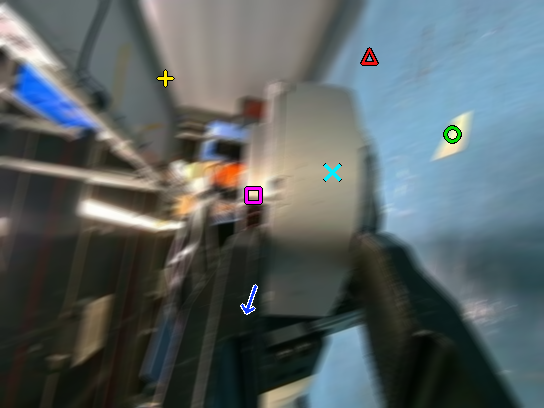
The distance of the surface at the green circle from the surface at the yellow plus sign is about eighty centimetres.
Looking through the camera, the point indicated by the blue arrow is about six centimetres away.
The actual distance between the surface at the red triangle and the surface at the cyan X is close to forty-one centimetres.
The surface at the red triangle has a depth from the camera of forty-four centimetres.
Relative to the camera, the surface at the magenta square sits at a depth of ten centimetres.
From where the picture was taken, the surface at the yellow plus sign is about eighty-six centimetres away.
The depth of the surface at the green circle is twenty-two centimetres.
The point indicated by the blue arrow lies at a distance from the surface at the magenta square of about four centimetres.
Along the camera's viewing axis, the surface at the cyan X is nine centimetres out.
